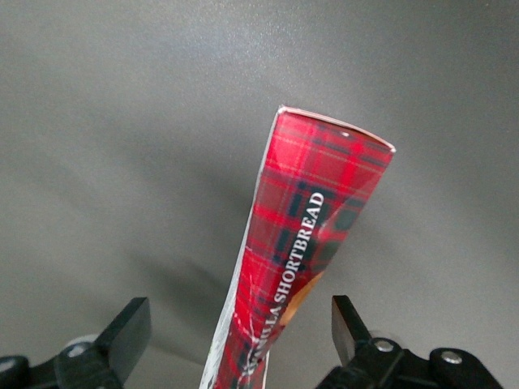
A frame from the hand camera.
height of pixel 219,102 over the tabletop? 0.0 cm
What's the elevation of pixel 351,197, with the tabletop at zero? 10.7 cm
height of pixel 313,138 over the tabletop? 10.7 cm
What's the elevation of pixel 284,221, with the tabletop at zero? 10.8 cm
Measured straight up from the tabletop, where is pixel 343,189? 10.8 cm
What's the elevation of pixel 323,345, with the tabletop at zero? 0.0 cm
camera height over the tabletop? 20.9 cm
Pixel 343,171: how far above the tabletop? 10.8 cm
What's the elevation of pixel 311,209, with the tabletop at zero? 10.9 cm
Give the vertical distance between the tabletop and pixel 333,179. 10.8 cm
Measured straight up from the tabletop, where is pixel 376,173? 10.5 cm
